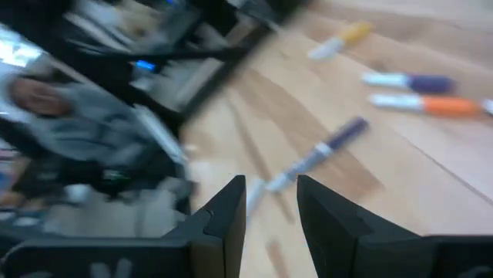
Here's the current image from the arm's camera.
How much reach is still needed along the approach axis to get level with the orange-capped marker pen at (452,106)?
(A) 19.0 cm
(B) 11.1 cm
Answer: B
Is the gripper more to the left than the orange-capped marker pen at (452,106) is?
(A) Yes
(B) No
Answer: A
